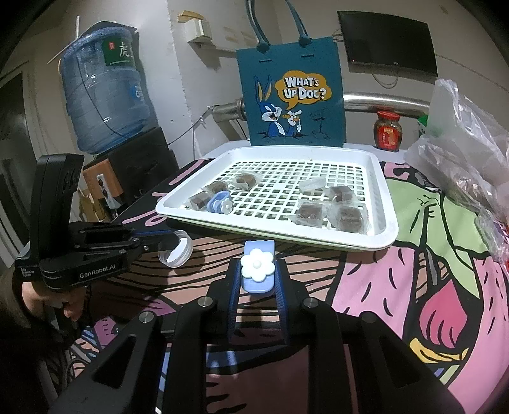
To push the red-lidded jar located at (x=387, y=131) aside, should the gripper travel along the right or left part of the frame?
Right
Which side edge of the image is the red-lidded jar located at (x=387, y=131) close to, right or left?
Right
